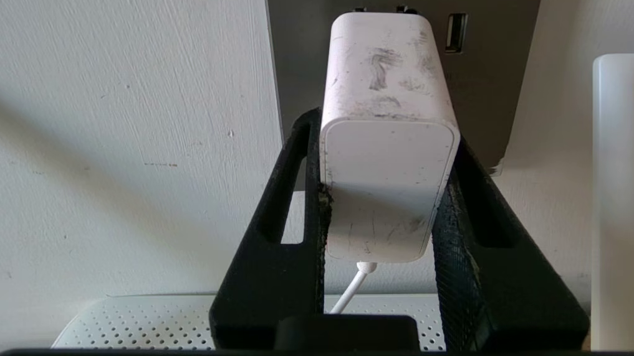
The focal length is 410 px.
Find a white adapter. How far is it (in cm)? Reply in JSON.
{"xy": [389, 140], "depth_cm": 9.0}
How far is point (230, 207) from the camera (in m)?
0.17
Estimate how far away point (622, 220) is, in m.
0.11
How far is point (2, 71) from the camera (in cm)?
13.9
